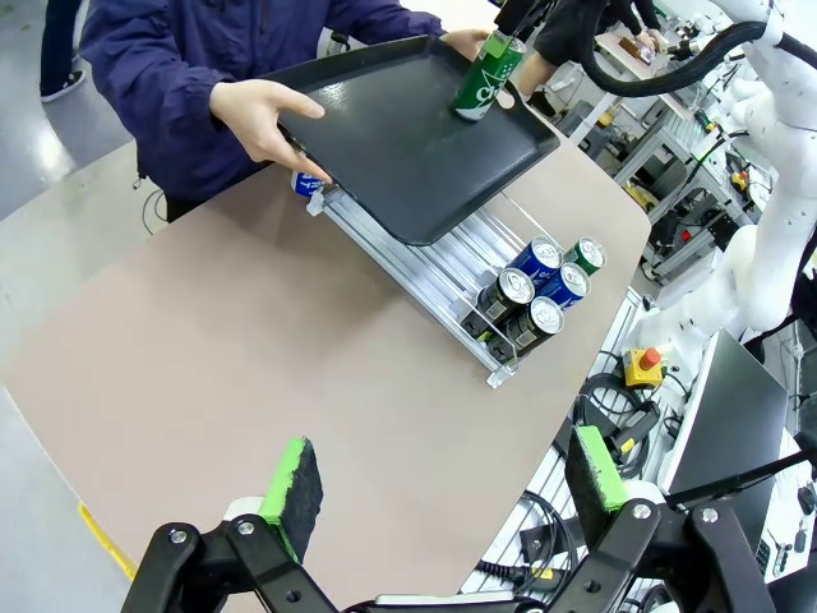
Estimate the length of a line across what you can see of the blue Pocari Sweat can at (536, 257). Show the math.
Physical span ~ 5.3 cm
Endpoints: (524, 247), (554, 273)
Span in pixels = sqrt((554 - 524)**2 + (273 - 247)**2) = 40 px
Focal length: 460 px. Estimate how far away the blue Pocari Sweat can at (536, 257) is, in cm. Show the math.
Depth = focal length * physical span / span in pixels = 460 * 5.3 / 40 = 61.0 cm
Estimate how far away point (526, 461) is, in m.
0.604
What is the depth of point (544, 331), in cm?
55.7
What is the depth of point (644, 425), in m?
0.847
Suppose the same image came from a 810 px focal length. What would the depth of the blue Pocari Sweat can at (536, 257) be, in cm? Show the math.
Depth = focal length * physical span / span in pixels = 810 * 5.3 / 40 = 107.3 cm
